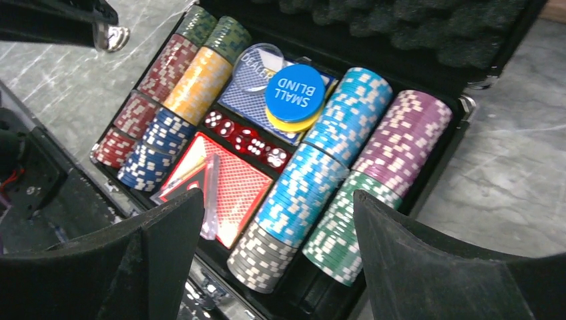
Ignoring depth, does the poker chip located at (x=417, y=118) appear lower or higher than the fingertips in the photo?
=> higher
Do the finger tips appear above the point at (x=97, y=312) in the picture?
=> yes
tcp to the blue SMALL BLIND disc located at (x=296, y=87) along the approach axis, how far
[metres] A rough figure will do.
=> 0.11 m
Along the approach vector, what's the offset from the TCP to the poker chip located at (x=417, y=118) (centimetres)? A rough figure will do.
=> 6 cm
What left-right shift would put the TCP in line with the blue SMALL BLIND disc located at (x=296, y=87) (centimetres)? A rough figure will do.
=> 1 cm to the right
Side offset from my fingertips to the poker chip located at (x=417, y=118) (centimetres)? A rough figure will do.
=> 9 cm to the right
